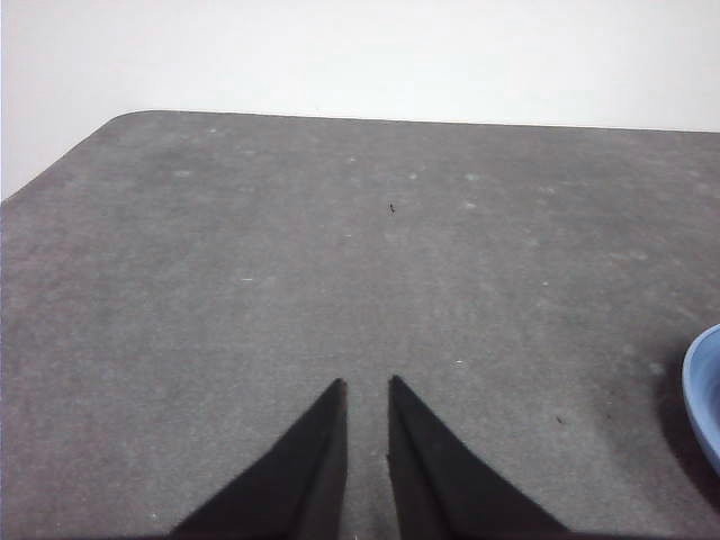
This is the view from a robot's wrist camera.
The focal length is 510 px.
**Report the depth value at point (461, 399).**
282 millimeters from the camera.

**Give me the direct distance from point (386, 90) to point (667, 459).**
Around 563 millimeters.

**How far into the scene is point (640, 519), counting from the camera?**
I'd estimate 227 millimeters.

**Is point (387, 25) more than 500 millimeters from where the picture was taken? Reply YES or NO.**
YES

